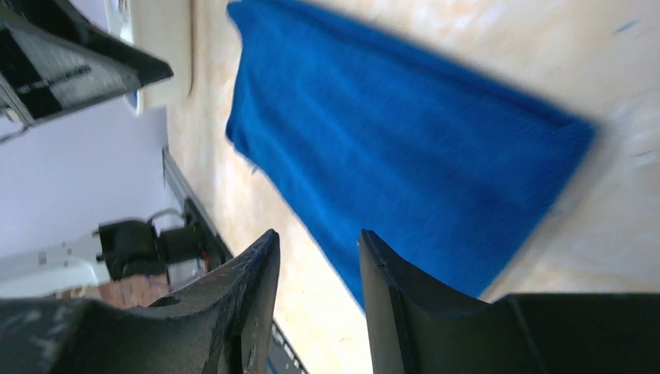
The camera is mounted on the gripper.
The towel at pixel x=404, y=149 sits 7 cm from the gripper's fingertips.
